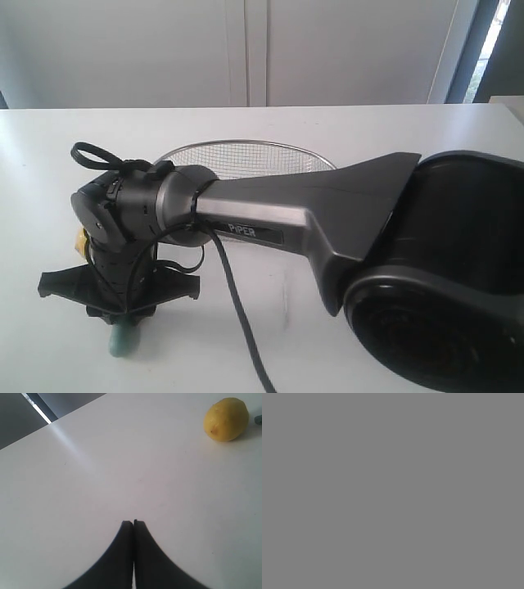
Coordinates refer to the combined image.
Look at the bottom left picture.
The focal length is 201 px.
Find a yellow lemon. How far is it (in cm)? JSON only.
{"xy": [226, 419], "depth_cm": 26.7}
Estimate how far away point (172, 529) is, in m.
0.246
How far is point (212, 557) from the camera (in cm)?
20.6
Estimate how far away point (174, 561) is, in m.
0.220
